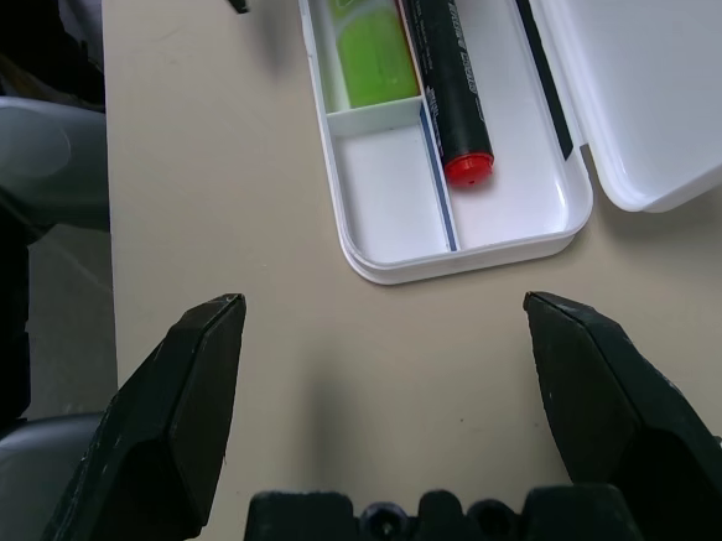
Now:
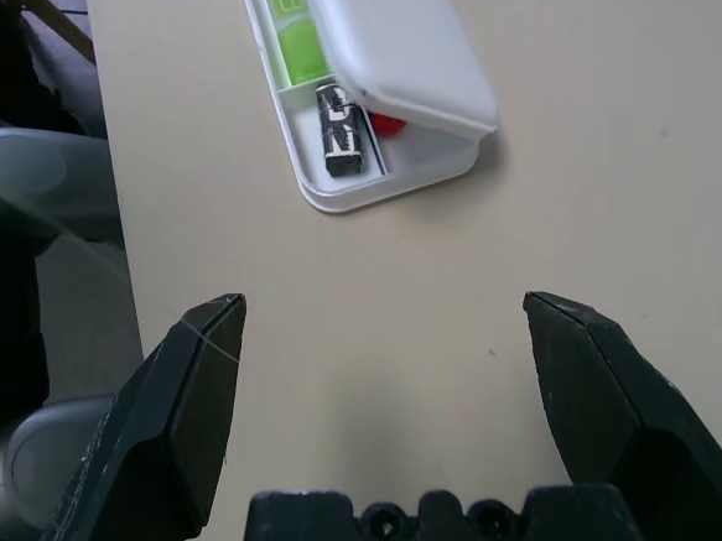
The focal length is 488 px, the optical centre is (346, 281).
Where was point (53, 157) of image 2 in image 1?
[58, 137]
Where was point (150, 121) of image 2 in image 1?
[162, 129]
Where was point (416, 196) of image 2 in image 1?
[489, 272]
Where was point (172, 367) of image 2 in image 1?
on the gripper
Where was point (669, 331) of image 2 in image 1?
out of view
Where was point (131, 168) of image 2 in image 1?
[134, 187]
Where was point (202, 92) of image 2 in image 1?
[230, 98]
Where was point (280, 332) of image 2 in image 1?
[297, 430]
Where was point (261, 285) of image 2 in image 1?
[280, 364]
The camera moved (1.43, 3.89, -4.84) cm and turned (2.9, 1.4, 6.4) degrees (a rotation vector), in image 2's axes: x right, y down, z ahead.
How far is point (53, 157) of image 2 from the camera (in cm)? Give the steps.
Match in image 1: (58, 137)
Lens distortion: small
Corrected for the turn = (58, 137) rotated by (-2.9, -1.4, -6.4) degrees = (32, 195)
Disparity in y = 195 - 157 = 38 px
Pixels from centre = 195 - 281 = -86 px
Depth = (focal length * move down - pixels from centre * move ahead) / disparity = (488 * 3.89 - (-86) * (-4.84)) / 38 = (1898.32 - 416.24) / 38 = 1482.08 / 38 = 39.0 cm
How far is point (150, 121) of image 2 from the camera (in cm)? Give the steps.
Match in image 1: (162, 129)
Lens distortion: small
Corrected for the turn = (162, 129) rotated by (-2.9, -1.4, -6.4) degrees = (136, 176)
Disparity in y = 176 - 121 = 55 px
Pixels from centre = 176 - 281 = -105 px
Depth = (focal length * move down - pixels from centre * move ahead) / disparity = (488 * 3.89 - (-105) * (-4.84)) / 55 = (1898.32 - 508.2) / 55 = 1390.12 / 55 = 25.3 cm
